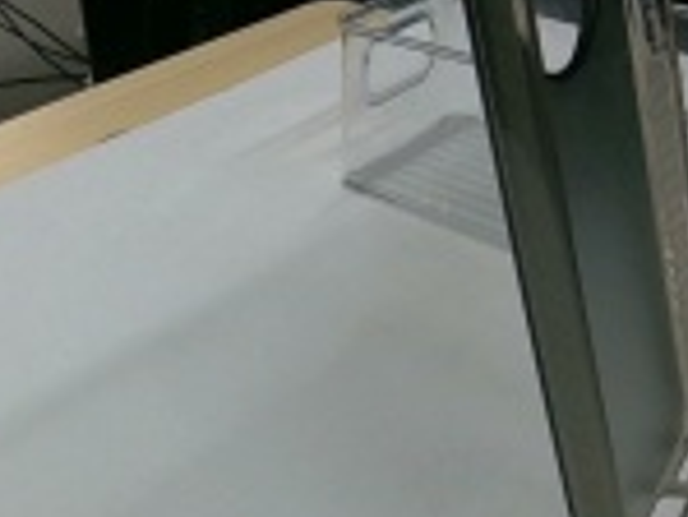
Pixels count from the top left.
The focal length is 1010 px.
### Which is the far one, point (x=25, y=265) or point (x=251, y=39)?
point (x=251, y=39)

### Where along the depth axis is point (x=223, y=265), counting from the camera? I need it in centimeters. Just the number.
40.0

### Checking: how far is point (x=390, y=357) from my camera right now? I need it in centimeters. Just the number.
35.1

### From the camera, how far is point (x=417, y=325)? I need it in centimeters. Just the number.
36.9

### Point (x=131, y=366) and point (x=357, y=53): which is further from the camera?
point (x=357, y=53)

